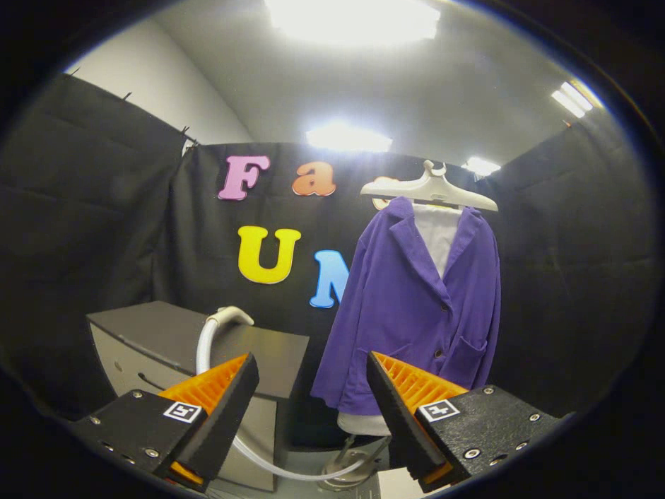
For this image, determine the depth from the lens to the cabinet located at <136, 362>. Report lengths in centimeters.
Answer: 26 cm
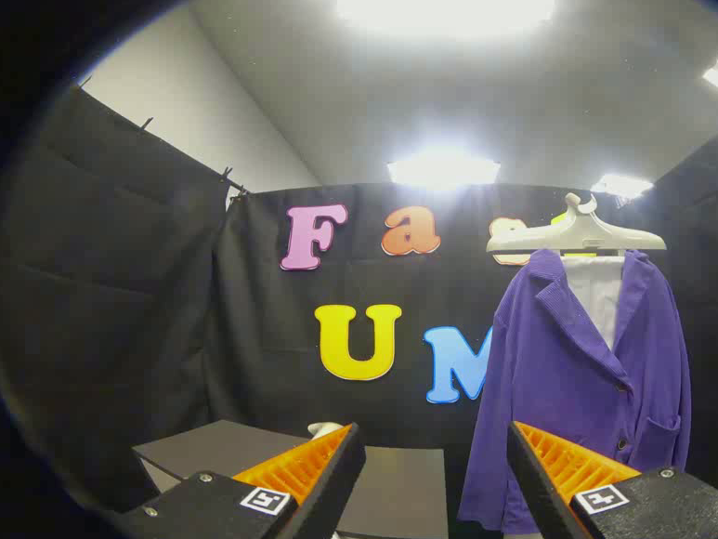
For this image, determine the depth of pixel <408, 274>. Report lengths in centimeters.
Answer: 116 cm
